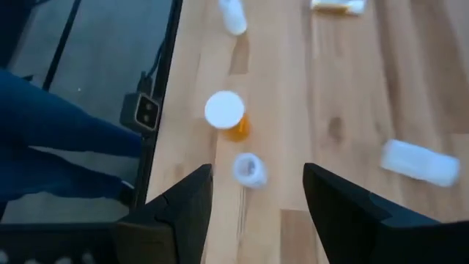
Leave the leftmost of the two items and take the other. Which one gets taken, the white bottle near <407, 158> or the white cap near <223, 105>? the white bottle
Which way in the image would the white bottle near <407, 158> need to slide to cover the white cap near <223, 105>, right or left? left
